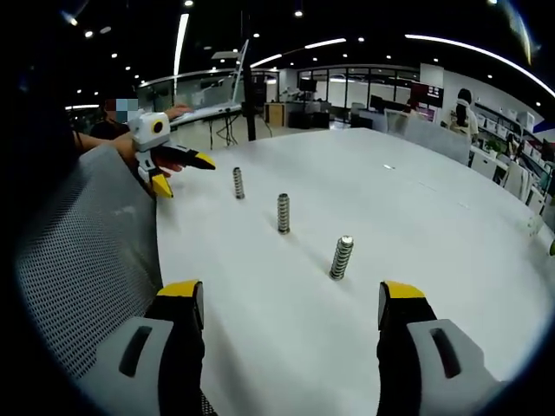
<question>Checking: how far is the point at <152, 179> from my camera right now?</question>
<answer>10.1 inches</answer>
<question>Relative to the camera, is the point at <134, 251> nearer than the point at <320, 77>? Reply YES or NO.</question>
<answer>YES</answer>
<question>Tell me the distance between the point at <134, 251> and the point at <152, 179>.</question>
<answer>5.0 inches</answer>
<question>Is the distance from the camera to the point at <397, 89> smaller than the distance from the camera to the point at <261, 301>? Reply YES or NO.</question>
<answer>NO</answer>
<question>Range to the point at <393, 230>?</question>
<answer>9.8 inches</answer>
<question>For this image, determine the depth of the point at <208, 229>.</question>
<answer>10.4 inches</answer>
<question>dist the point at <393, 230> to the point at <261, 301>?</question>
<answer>8.5 inches</answer>
